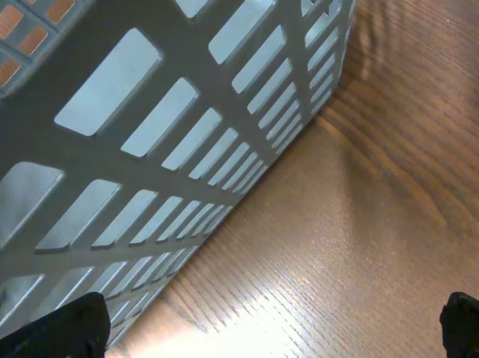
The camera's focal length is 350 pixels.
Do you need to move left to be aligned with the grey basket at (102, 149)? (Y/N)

Y

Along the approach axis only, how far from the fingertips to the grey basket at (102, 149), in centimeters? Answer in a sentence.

The along-axis distance from the fingertips to the grey basket at (102, 149) works out to 1.2 centimeters.

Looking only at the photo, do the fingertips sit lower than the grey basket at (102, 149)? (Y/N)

Y.

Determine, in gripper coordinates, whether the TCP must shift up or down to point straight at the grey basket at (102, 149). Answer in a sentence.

In the gripper frame, pointing straight at the grey basket at (102, 149) requires the gripper to move up.

